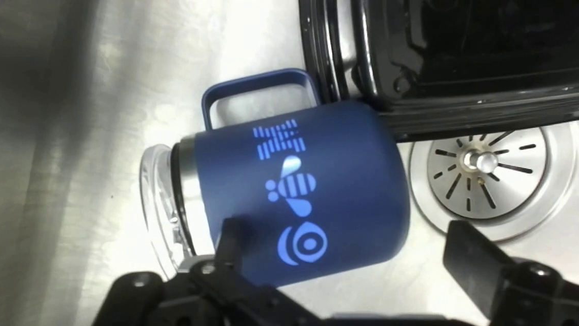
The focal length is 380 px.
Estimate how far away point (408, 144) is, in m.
0.257
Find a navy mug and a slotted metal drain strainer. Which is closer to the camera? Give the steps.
Navy mug: pixel (298, 171), depth: about 15.9 cm
Slotted metal drain strainer: pixel (484, 167), depth: about 26.6 cm
Depths: 15.9 < 26.6
Answer: navy mug
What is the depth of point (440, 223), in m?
0.270
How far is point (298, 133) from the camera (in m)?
0.167
